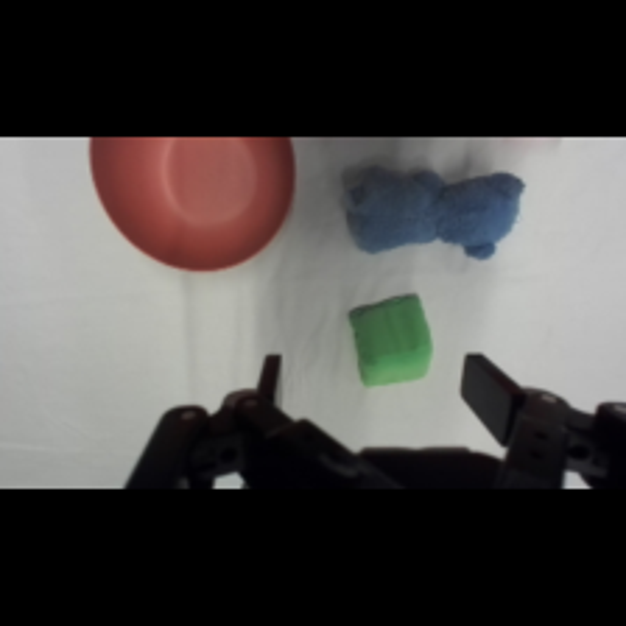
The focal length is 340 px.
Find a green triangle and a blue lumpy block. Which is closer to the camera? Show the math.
Green triangle: pixel (389, 342), depth ≈ 37.0 cm
Blue lumpy block: pixel (434, 213), depth ≈ 31.3 cm
Compare the depths: 31.3 < 37.0
Closer to the camera: blue lumpy block
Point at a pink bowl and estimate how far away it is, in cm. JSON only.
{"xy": [194, 199], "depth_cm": 35.6}
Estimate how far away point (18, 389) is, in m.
0.432
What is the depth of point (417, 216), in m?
0.313
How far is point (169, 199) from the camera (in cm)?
35.3
